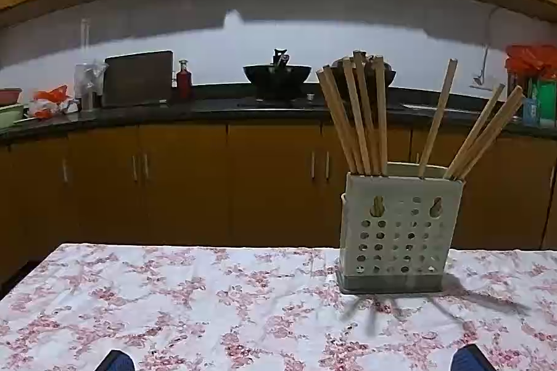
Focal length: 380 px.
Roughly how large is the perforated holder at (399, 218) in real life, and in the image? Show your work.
Physical size: about 15.6 cm
Opposite edges: (396, 292), (404, 163)
Apparent size = sqrt((404 - 396)^2 + (292 - 163)^2) = 129 px
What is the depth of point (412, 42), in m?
1.845
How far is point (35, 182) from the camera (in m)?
1.548
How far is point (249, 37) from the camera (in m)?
1.842
